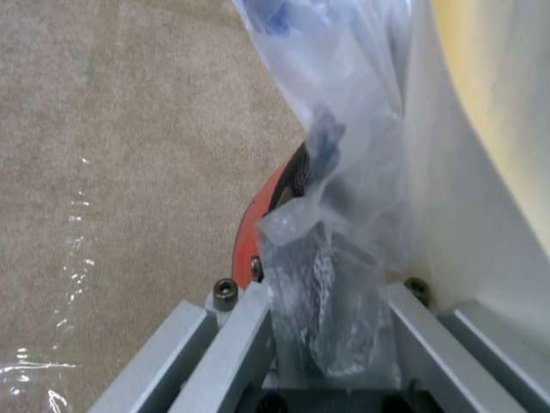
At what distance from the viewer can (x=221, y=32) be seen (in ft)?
2.31

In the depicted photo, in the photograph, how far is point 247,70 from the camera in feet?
2.21

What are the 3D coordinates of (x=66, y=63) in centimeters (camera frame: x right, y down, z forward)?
(-39.3, -20.1, 52.4)

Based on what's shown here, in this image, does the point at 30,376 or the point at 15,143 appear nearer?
the point at 30,376

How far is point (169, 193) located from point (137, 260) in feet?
0.34

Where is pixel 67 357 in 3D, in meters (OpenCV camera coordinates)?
(-0.266, 0.147, 0.357)

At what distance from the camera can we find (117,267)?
0.41 m

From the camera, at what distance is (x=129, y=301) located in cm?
40.3

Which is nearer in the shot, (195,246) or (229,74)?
(195,246)

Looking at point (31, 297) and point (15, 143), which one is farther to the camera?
point (15, 143)

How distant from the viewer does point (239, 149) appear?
570 mm

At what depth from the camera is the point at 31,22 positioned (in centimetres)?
53.5

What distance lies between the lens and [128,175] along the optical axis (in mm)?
476

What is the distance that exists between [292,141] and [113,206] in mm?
364

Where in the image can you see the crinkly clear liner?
(326, 298)

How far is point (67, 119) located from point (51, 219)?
0.490 ft

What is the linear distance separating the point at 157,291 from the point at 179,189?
5.49 inches

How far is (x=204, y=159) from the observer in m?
0.54
